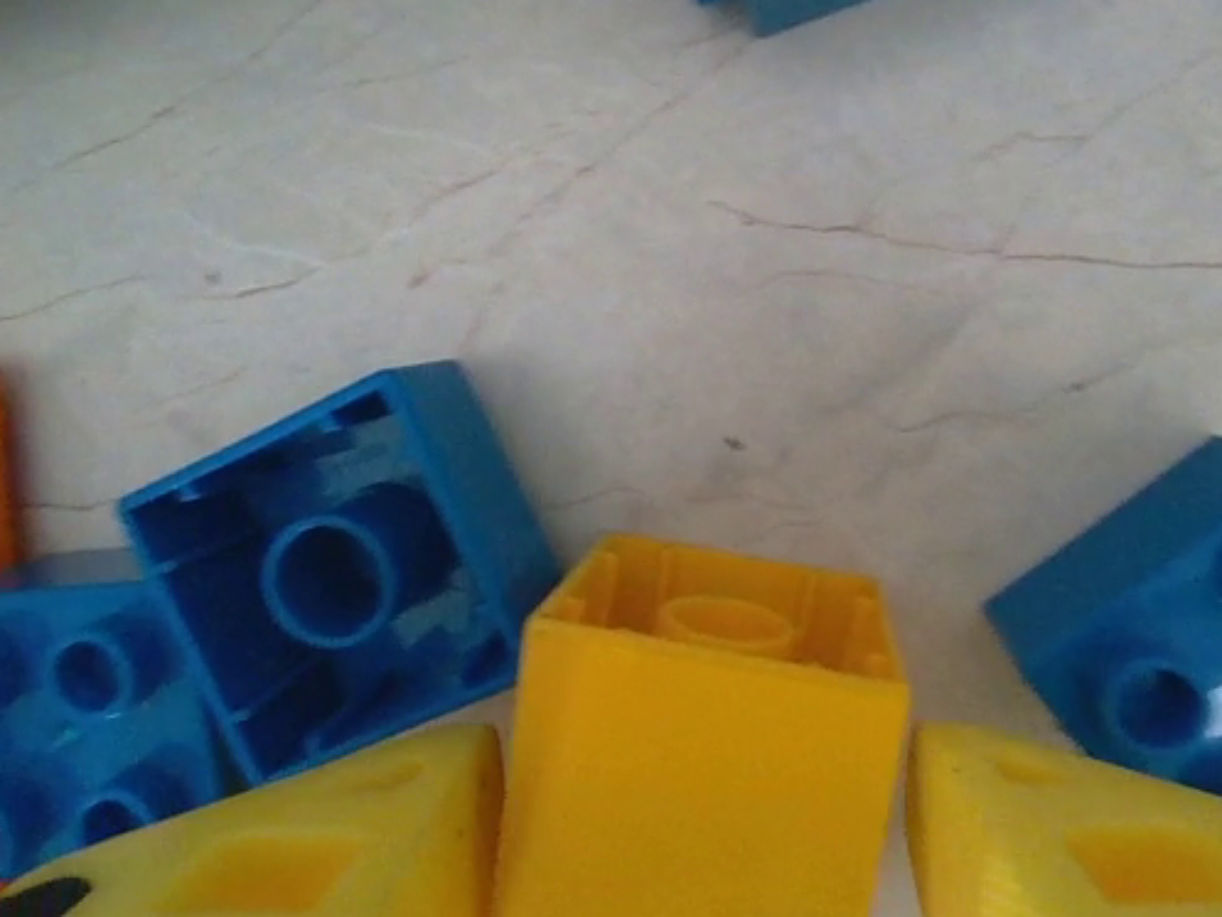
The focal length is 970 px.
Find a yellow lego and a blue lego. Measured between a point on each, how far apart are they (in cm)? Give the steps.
Yellow lego: pixel (714, 701), depth ≈ 7.6 cm
Blue lego: pixel (1220, 640), depth ≈ 8.7 cm
Difference across the image ≈ 4.6 cm
Depth difference = 8.7 - 7.6 = 1.1 cm
Total distance = √(difference across the image² + depth difference²) = √(4.6² + 1.1²) = 4.7 cm
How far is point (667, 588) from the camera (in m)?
0.10
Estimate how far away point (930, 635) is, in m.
0.11
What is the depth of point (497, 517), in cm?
9.7
